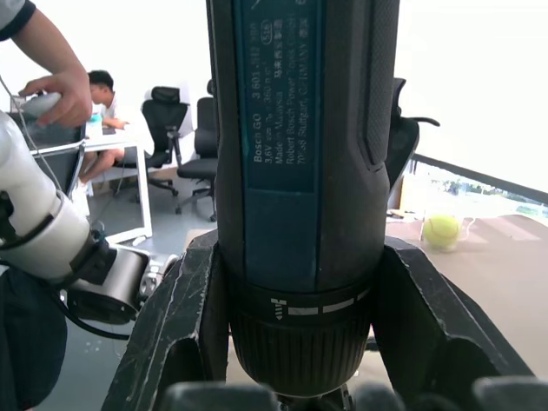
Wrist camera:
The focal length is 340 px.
Question: Which has the larger distance to the camera, the spot at column 3, row 298 or the spot at column 360, row 267?
(1) the spot at column 3, row 298
(2) the spot at column 360, row 267
Answer: (1)

Question: Could you estimate how far the spot at column 156, row 314 is from the camera?
(1) 6.3 centimeters
(2) 3.4 centimeters
Answer: (1)

Question: What's the depth to the spot at column 498, row 133?
(1) 19.5 centimeters
(2) 91.2 centimeters
(3) 9.0 centimeters
(4) 42.1 centimeters
Answer: (2)

Question: Estimate depth: the spot at column 262, row 143.
(1) 3.4 centimeters
(2) 1.8 centimeters
(3) 6.3 centimeters
Answer: (3)

Question: Please determine how far apart the spot at column 444, row 281 and the spot at column 299, row 144 are.
(1) 6.5 centimeters
(2) 3.9 centimeters
(3) 10.7 centimeters
Answer: (2)

Question: What's the range from the camera to the spot at column 299, row 144?
(1) 4.1 centimeters
(2) 6.2 centimeters
Answer: (2)

